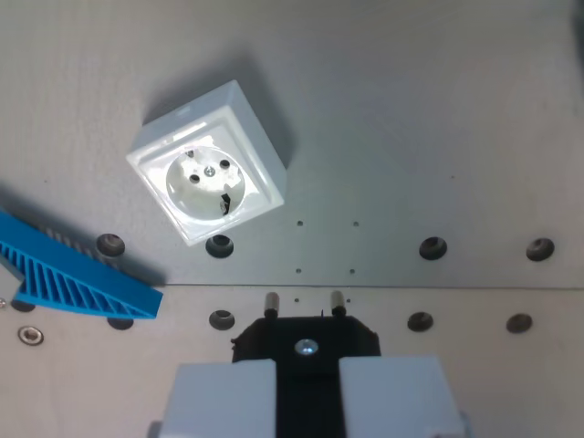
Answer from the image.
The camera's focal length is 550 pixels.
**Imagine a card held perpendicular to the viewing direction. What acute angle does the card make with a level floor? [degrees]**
29 deg.

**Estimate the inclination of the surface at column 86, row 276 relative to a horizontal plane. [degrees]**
89 deg.

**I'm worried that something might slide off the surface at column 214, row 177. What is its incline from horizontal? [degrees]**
2 deg.

